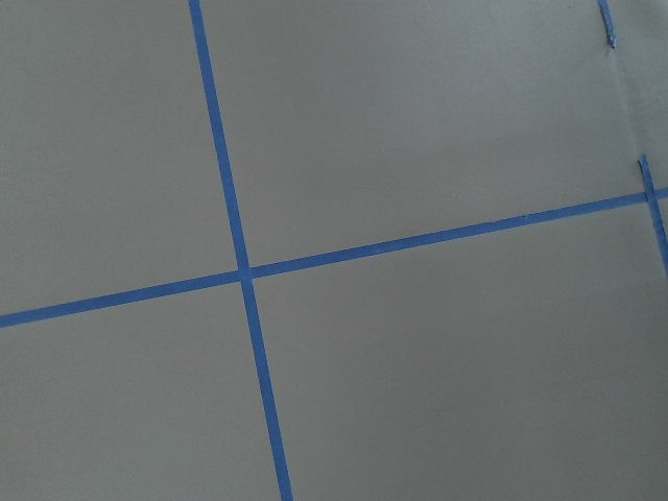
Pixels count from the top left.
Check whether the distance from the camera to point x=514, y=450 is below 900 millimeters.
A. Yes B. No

A

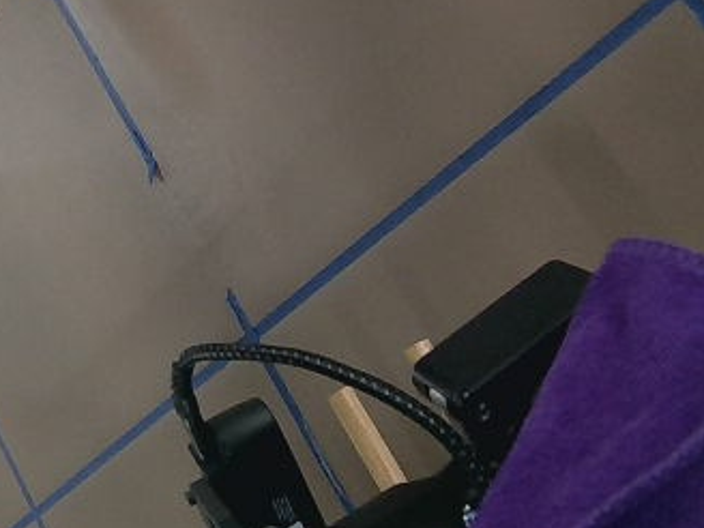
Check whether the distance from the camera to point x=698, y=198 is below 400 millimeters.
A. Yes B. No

B

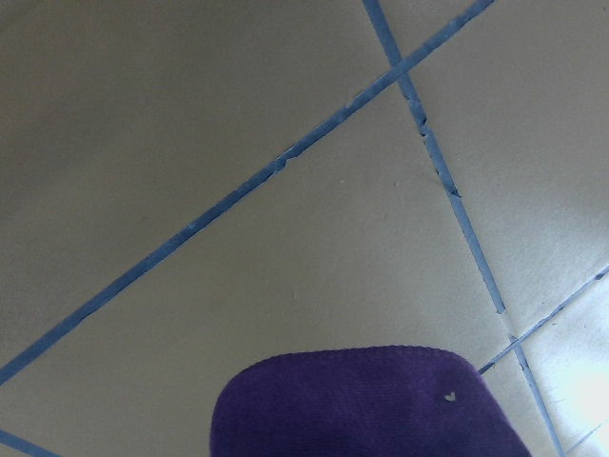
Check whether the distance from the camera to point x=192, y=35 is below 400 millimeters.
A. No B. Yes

B

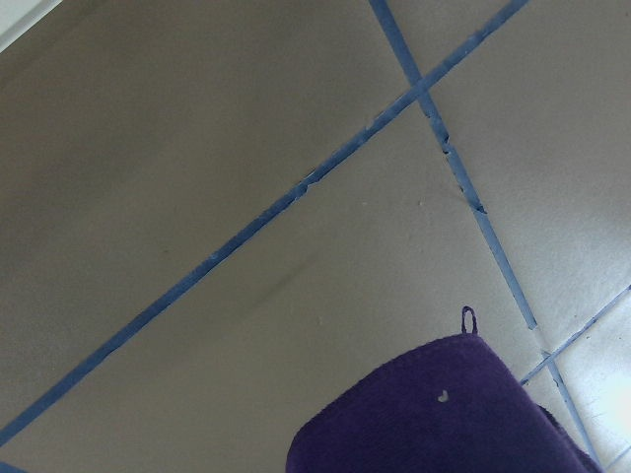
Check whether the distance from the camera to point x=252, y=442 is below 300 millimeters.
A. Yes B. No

B

